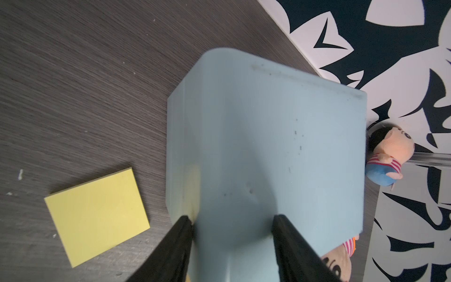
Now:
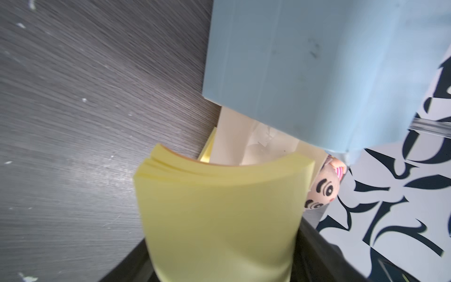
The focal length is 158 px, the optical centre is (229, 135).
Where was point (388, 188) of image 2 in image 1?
[432, 244]
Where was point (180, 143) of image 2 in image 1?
[149, 249]
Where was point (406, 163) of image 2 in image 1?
[440, 208]
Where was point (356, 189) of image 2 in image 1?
[392, 248]
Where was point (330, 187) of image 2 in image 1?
[336, 267]
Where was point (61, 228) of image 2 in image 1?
out of view
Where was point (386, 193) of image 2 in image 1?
[432, 251]
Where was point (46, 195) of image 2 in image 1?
out of view
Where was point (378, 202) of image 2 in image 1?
[426, 266]
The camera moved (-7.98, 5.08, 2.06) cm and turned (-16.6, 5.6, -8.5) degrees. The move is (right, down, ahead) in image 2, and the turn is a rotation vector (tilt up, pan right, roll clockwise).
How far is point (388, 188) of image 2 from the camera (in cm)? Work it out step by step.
Match in image 1: (432, 244)
Lens distortion: small, but non-square pixels can throw off triangulation
Depth ≈ 60.6 cm
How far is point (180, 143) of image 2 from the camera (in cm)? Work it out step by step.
Match in image 1: (149, 249)
Lens distortion: small, but non-square pixels can throw off triangulation
Depth ≈ 20.7 cm
